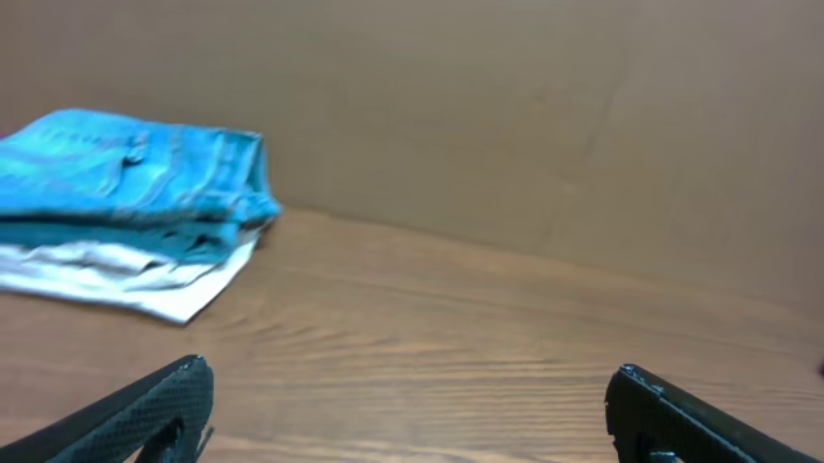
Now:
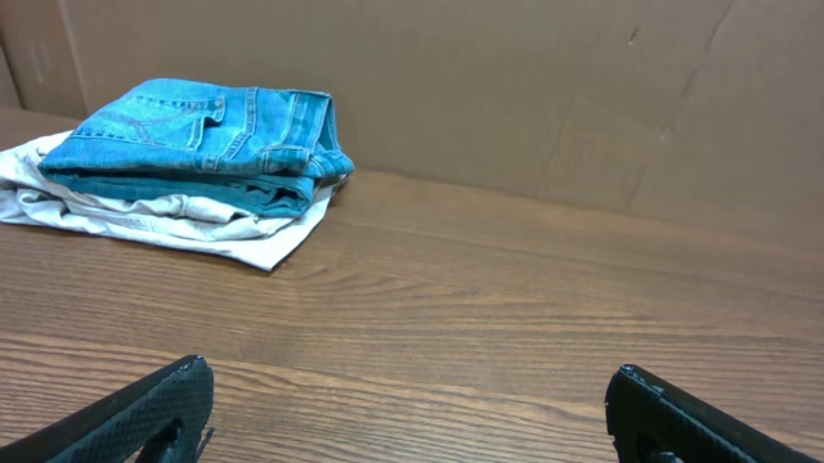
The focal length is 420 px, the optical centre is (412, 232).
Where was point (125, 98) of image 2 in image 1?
[30, 131]
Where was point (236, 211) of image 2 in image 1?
[151, 260]
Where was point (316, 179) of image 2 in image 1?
[240, 223]
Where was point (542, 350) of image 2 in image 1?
[455, 399]
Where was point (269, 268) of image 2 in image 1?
[184, 320]
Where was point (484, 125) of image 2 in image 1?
[411, 171]
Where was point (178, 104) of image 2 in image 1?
[92, 140]
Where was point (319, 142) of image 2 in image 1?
[247, 183]
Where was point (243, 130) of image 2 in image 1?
[165, 171]
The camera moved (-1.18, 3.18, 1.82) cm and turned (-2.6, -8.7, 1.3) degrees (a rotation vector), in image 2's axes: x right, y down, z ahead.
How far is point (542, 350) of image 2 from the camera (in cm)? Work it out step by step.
In image 1: (455, 399)
Lens distortion: small
Without the rotation = (455, 399) rotated by (2.6, 8.7, -1.3) degrees = (523, 380)
Parallax in y = 380 - 350 = 30 px
Pixels from centre = 380 - 232 = 148 px
Depth = (focal length * move down - pixels from centre * move ahead) / parallax = (420 * 3.18 - 148 * 1.82) / 30 = (1335.6 - 269.36) / 30 = 1066.24 / 30 = 35.5 cm
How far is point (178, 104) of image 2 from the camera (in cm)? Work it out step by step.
In image 1: (92, 140)
Lens distortion: small
Without the rotation = (92, 140) rotated by (2.6, 8.7, -1.3) degrees = (178, 136)
Parallax in y = 136 - 104 = 32 px
Pixels from centre = 136 - 232 = -96 px
Depth = (focal length * move down - pixels from centre * move ahead) / parallax = (420 * 3.18 - (-96) * 1.82) / 32 = (1335.6 - (-174.72)) / 32 = 1510.32 / 32 = 47.2 cm
